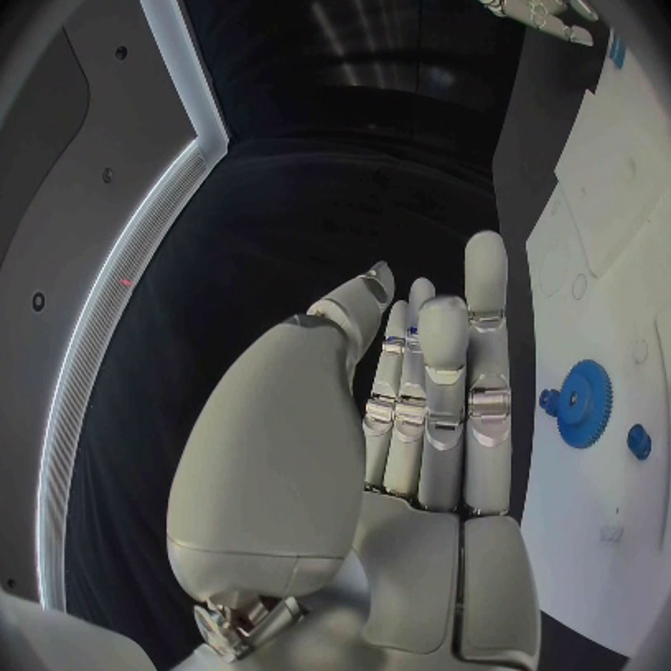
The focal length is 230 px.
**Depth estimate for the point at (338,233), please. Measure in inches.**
31.6 inches

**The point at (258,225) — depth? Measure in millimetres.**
918 millimetres

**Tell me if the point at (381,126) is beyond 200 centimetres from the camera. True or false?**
false

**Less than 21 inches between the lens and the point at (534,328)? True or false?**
true

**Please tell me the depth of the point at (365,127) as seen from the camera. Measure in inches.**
40.5 inches

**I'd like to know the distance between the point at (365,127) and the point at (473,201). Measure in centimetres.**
66.1 centimetres

